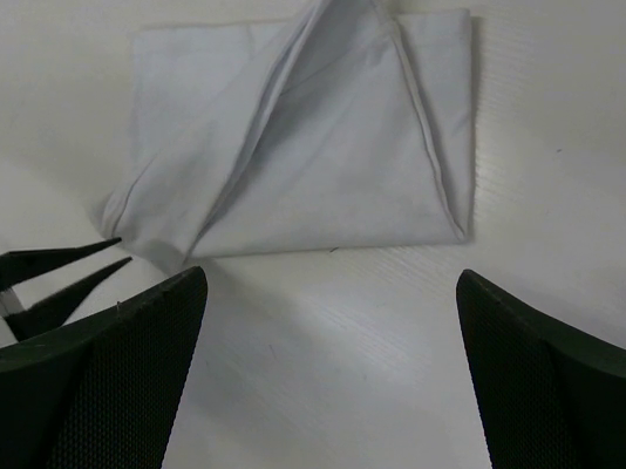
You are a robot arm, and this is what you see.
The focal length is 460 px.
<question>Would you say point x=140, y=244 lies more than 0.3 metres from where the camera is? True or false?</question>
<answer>true</answer>
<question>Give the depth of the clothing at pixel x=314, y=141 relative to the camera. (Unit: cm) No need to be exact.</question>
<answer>Roughly 33 centimetres from the viewpoint.</answer>
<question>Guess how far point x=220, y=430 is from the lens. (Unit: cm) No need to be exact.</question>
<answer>Roughly 40 centimetres from the viewpoint.</answer>
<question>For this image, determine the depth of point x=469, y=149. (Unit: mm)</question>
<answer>Around 276 millimetres.</answer>
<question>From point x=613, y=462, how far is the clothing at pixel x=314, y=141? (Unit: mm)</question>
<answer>Around 291 millimetres.</answer>
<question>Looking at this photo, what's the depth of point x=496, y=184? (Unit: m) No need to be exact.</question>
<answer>0.27 metres.</answer>
